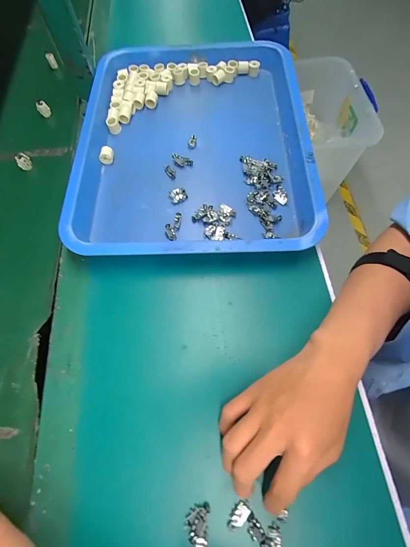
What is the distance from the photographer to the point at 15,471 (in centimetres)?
28.4

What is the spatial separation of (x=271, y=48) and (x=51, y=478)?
0.71m

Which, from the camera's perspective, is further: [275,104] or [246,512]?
[275,104]

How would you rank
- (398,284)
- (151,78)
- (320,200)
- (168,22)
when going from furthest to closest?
(168,22), (151,78), (320,200), (398,284)

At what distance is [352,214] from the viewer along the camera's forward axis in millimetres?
1316

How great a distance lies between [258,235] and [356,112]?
100.4cm

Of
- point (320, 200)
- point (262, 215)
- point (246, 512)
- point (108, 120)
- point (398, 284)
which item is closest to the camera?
point (246, 512)

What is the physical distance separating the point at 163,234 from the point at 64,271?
0.14m

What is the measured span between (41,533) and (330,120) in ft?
5.54

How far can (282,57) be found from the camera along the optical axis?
503 mm

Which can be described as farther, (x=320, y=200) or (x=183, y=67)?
(x=183, y=67)

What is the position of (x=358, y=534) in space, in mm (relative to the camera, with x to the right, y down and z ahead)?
(172, 291, 314)

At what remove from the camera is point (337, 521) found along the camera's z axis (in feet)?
1.06

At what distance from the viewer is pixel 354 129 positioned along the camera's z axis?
1.06m

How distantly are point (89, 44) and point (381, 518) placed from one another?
944mm

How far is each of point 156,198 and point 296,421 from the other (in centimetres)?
32.9

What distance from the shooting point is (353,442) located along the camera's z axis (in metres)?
0.37

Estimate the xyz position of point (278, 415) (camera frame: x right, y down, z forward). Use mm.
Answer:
(64, 123, 243)

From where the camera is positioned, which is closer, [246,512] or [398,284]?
[246,512]

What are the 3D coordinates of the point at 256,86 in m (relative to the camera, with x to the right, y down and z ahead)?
(0.096, -0.350, 0.525)

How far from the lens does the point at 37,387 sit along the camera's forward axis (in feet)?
1.04

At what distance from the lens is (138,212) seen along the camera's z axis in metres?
0.40

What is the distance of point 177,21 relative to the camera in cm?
107.1
